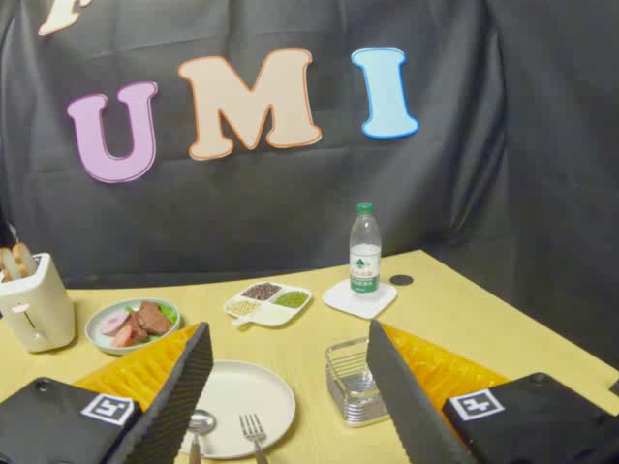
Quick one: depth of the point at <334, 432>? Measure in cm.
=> 31.6 centimetres
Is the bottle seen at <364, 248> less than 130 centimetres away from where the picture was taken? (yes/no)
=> Yes
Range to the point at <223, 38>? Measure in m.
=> 0.650 metres
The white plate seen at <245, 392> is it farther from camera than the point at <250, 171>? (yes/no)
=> No
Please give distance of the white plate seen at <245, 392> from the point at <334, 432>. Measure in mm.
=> 145 millimetres
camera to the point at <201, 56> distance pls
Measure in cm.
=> 65.9 centimetres
